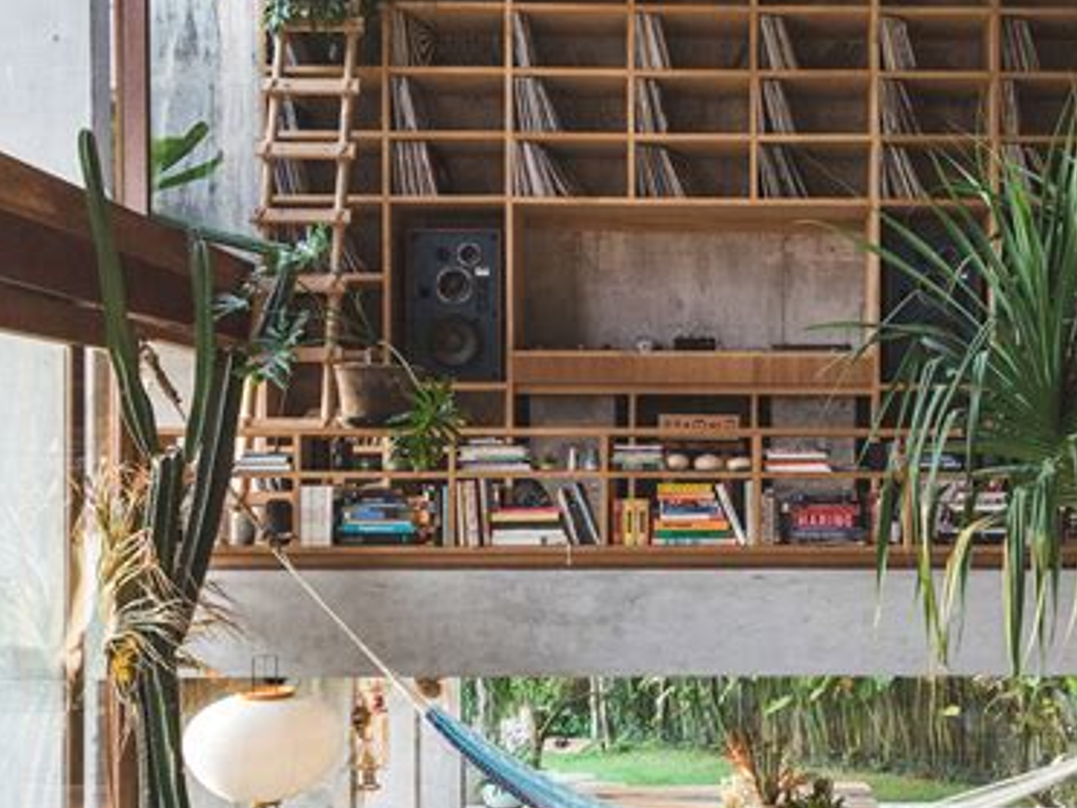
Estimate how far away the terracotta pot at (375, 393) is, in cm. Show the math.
Endpoints: (336, 393), (408, 393)
Real size: about 23.0 cm
Size in the image = 408 - 336 = 72 px
Focal length: about 1600 px
Depth = focal length * real size / size in the image = 1600 * 23.0 / 72 = 511.1 cm
